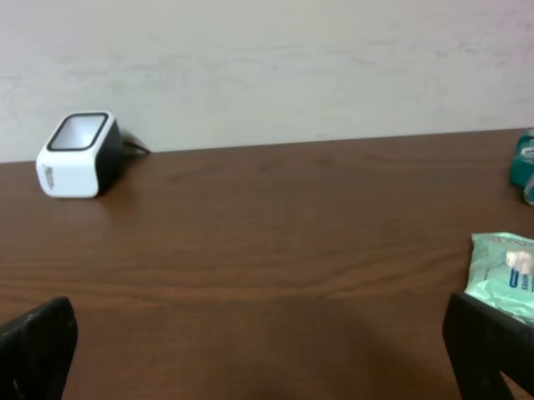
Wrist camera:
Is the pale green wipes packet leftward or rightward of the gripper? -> Right.
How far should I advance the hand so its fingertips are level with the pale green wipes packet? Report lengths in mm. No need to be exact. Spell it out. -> One hundred fifty-eight millimetres.
